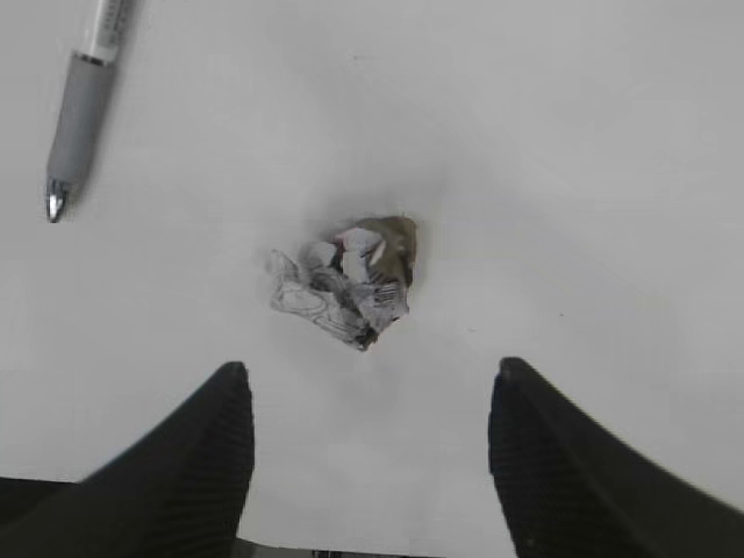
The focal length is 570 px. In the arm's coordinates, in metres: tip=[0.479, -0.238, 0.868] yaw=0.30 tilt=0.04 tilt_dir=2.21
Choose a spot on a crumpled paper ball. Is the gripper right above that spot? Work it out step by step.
Crumpled paper ball: pixel (343, 277)
Spot straight below the gripper: (367, 255)
Error right in the picture: about -0.007 m
Error up in the picture: about -0.006 m
Picture right, in the arm's axes = (cos(yaw), sin(yaw)) = (cos(0.30), sin(0.30)) = (0.955, 0.296)
Picture up, in the arm's axes = (-sin(yaw), cos(yaw)) = (-0.296, 0.955)
Move = error right * picture right + error up * picture up = -0.007 * (0.955, 0.296) + (-0.006) * (-0.296, 0.955) = (-0.005, -0.008) m
New position = tip + move = (0.479, -0.238) + (-0.005, -0.008) = (0.474, -0.246) m
Distance to move = sqrt((-0.005)^2 + (-0.008)^2) = 0.009 m
Lined up (within 0.02 m)? 0.009 < 0.02, so yes
